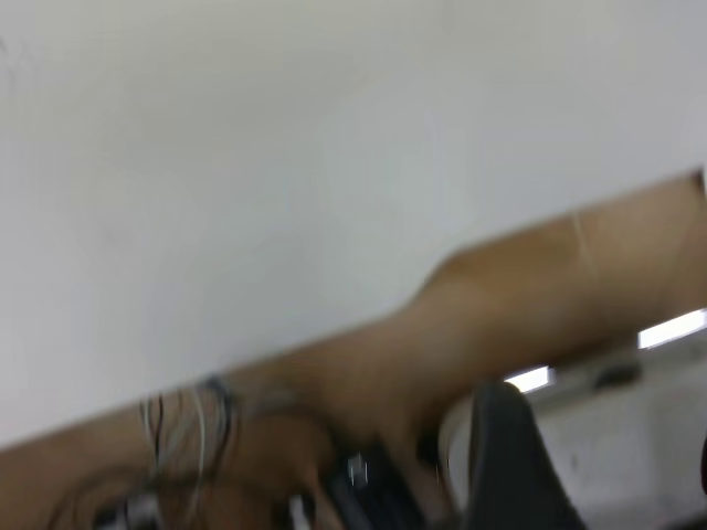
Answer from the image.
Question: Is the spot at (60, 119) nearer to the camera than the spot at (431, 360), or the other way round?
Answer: spot at (60, 119)

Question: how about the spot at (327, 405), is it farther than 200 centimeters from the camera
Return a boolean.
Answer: false

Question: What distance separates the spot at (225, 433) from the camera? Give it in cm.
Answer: 117.8

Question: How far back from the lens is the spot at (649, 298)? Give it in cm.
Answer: 121.9

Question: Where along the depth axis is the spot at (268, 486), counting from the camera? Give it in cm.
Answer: 118.6

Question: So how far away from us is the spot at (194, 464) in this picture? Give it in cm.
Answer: 116.8

